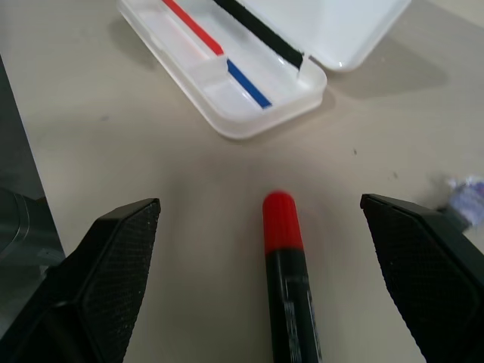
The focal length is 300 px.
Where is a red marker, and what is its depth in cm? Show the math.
Position in the image: (286, 271)
Endpoints: (266, 280), (308, 276)
Apparent size = √((308 − 266)² + (280 − 276)²) = 42 px
Real size ≈ 1.8 cm
Distance from the camera = focal length × real size / apparent size = 300 × 1.8 / 42 = 12.9 cm
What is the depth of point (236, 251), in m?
0.15
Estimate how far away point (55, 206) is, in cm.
16.6
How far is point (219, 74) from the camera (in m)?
0.22
